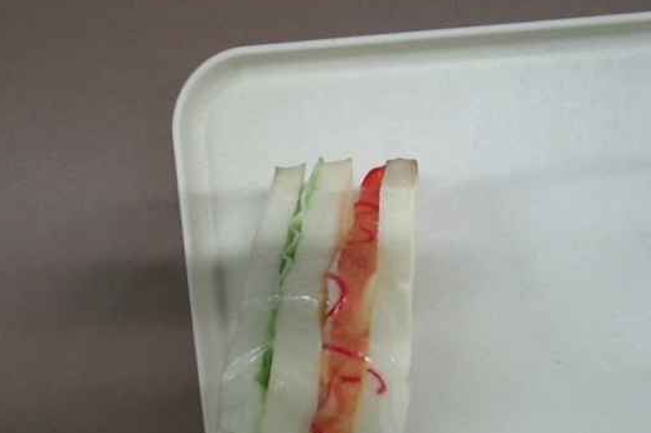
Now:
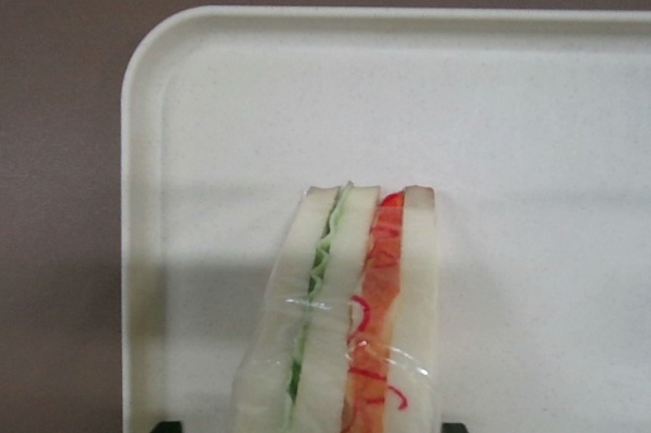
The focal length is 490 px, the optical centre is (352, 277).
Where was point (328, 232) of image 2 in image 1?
moved
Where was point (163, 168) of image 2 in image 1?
[212, 188]
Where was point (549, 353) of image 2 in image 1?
[558, 313]
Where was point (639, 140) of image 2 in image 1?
[619, 123]
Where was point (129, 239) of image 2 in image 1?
[191, 253]
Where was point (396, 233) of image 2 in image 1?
moved
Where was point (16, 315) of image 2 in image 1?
[99, 327]
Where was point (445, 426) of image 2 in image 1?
on the gripper
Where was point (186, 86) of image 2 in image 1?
[225, 116]
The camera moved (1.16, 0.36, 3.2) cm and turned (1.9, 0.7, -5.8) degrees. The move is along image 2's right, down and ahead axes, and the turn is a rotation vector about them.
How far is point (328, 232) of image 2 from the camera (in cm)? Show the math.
Same point in image 1: it moved, so can't triangulate
Estimated depth ≈ 15.7 cm
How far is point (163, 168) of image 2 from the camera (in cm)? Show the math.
Same point in image 1: (212, 188)
Lens distortion: small
Corrected for the turn = (212, 188) rotated by (-1.9, -0.7, 5.8) degrees = (215, 190)
Disparity in x = 215 - 163 = 52 px
Pixels from centre = 215 - 352 = -137 px
Depth = (focal length · move right - pixels from centre · move ahead) / disparity = (490 · 1.16 - (-137) · 3.2) / 52 = (568.4 - (-438.4)) / 52 = 1006.8 / 52 = 19.4 cm
